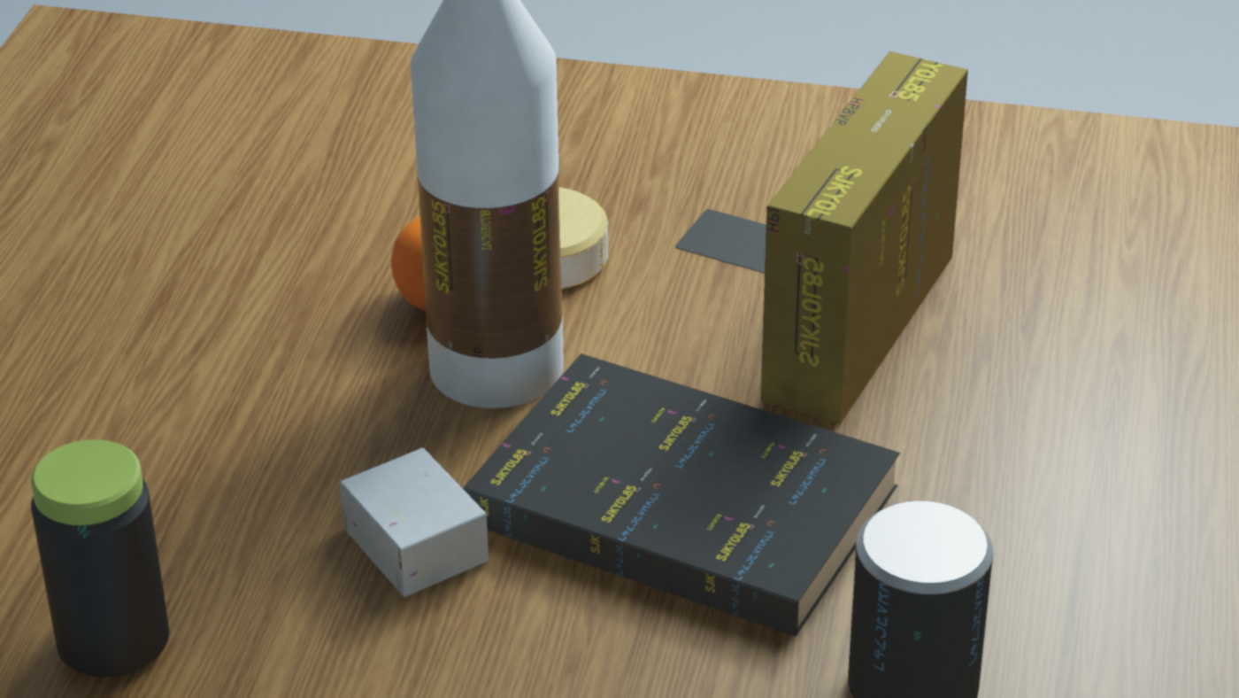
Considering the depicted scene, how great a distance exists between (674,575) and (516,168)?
10.39 inches

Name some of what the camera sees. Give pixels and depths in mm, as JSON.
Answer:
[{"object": "box", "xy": [861, 236], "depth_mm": 1611}, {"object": "jar", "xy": [99, 558], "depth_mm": 1439}]

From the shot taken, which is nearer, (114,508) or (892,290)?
(114,508)

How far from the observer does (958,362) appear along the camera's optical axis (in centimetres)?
173.1

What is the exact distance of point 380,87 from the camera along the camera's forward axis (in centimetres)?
201.3

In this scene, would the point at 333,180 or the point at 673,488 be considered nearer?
the point at 673,488

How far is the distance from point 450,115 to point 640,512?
262mm

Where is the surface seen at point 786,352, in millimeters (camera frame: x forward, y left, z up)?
(1666, -106, -3)

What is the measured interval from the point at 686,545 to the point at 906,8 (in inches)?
86.54

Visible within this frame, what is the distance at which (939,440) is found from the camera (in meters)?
1.666

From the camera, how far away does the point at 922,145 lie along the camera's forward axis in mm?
1683

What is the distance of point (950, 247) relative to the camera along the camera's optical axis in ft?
5.948

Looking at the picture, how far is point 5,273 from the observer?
1.820 metres

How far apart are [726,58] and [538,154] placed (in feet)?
6.441

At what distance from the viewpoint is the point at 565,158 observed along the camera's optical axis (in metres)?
1.932

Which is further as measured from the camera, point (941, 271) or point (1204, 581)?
point (941, 271)

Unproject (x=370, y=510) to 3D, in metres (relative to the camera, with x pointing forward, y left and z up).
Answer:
(1.556, 0.147, -0.096)

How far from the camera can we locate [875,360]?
1.715 metres
